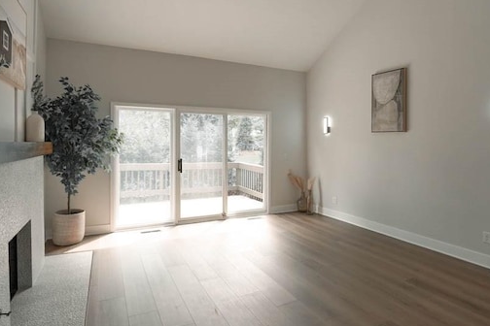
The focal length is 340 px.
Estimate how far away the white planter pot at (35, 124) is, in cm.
316.4
